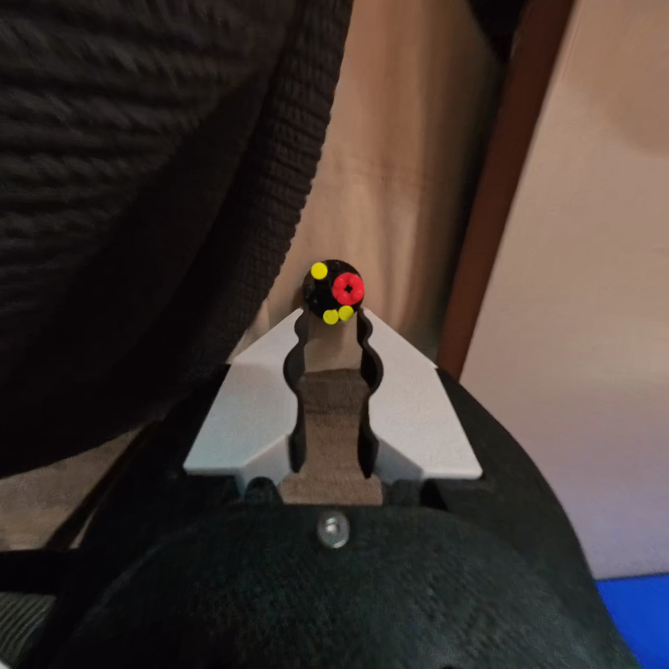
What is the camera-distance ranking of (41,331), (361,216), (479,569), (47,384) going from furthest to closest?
(361,216) → (47,384) → (41,331) → (479,569)

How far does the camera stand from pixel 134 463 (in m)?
0.064

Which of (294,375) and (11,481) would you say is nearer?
(294,375)

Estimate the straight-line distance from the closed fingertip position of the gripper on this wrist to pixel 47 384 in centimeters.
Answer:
11.5

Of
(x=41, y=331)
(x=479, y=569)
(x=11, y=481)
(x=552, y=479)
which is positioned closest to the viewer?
(x=479, y=569)

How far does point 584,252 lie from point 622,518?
0.194 metres

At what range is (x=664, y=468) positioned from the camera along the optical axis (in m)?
0.164

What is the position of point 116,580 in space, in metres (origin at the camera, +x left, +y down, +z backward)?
(0.035, 0.040, -0.045)

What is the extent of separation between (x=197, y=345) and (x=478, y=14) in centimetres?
18.3

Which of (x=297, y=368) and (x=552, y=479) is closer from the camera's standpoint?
(x=297, y=368)

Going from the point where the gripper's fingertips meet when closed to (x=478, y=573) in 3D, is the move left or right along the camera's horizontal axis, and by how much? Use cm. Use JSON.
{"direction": "right", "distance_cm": 2.3}

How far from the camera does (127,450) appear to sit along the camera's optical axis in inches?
22.55

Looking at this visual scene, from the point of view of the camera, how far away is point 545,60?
0.088 m

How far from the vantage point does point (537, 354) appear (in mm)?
131

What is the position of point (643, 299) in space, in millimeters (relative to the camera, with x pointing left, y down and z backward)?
(-131, -15, -119)

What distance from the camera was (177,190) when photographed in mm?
73

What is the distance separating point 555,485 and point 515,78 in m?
0.208

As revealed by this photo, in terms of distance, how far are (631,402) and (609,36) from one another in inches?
6.07

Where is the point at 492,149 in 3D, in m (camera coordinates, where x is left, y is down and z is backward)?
(-0.063, -0.074, -0.113)

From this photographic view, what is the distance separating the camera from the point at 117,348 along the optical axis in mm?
96

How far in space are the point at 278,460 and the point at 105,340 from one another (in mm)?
67

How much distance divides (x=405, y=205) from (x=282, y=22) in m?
0.092

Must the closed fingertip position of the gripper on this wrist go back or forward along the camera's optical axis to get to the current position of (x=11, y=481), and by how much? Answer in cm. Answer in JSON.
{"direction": "forward", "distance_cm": 102.8}

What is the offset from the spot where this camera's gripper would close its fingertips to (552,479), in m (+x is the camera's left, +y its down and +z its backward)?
(-0.131, 0.102, -0.016)

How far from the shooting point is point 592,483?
17.0 centimetres

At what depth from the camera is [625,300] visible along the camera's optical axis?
119mm

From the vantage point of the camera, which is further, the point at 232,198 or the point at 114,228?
the point at 232,198
